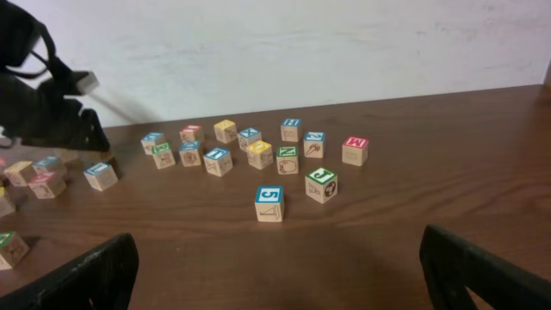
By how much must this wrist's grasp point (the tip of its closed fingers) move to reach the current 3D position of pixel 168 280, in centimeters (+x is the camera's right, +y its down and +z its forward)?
(-10.5, 9.3, 18.5)

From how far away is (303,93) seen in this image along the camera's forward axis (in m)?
0.600

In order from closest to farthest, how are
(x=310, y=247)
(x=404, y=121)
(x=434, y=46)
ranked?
(x=310, y=247), (x=404, y=121), (x=434, y=46)

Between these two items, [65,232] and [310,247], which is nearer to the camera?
[310,247]

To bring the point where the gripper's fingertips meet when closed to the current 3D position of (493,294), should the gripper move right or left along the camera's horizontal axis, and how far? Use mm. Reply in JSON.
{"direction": "right", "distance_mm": 53}

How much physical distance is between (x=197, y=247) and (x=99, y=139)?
0.873 feet

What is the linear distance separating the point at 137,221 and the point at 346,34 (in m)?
0.484

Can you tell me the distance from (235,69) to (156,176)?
26.9 cm

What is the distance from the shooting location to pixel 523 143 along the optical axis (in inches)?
16.25

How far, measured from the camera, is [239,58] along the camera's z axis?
0.562m

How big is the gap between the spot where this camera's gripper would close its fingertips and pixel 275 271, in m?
0.198

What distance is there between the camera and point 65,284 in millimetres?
63

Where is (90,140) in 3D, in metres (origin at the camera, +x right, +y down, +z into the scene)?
(-0.282, -0.020, 0.429)

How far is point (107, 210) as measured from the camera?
1.257ft

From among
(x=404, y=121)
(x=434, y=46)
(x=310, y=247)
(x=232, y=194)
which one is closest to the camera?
(x=310, y=247)

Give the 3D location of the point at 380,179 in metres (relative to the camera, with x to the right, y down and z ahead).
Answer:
(0.146, 0.035, 0.378)

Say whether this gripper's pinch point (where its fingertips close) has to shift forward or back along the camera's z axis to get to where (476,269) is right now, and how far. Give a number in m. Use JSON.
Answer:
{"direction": "back", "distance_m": 0.024}

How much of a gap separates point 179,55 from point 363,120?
38.5 cm

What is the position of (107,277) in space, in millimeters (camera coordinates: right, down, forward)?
(-46, 35, 78)

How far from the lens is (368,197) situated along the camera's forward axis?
34.9 centimetres

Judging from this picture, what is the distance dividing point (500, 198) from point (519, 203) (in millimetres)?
17

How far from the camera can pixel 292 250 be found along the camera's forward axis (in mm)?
295

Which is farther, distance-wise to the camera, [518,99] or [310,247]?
[518,99]

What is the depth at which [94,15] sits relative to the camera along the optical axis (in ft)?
1.707

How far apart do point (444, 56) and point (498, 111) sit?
0.484 ft

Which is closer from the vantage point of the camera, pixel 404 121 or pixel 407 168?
pixel 407 168

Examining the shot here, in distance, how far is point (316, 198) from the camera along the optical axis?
35.4 cm
